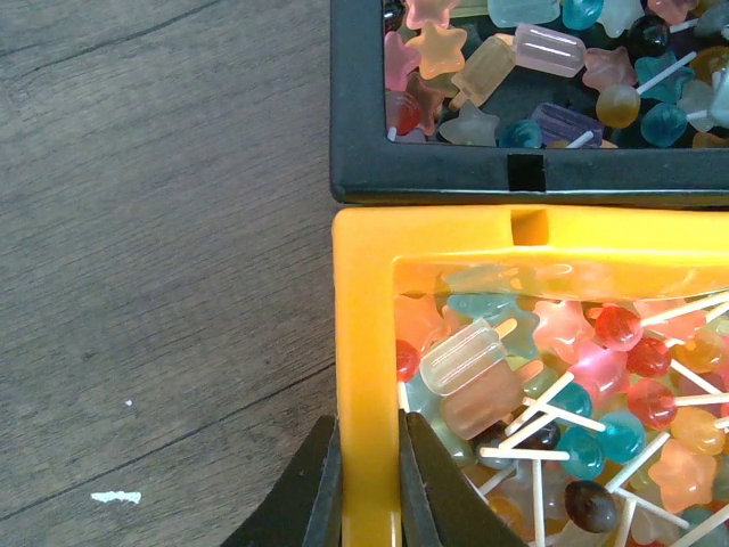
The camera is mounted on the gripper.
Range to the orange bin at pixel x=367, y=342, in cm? 8.2 centimeters or so.
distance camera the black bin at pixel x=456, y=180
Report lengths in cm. Roughly 9.6 centimeters from the viewpoint.
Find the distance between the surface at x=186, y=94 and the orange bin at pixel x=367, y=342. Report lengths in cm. 12.5 centimeters
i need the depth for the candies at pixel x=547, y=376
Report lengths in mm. Around 138 millimeters.
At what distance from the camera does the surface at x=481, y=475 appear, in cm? 13.5 centimeters.
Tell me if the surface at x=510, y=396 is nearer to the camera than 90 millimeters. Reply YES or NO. NO
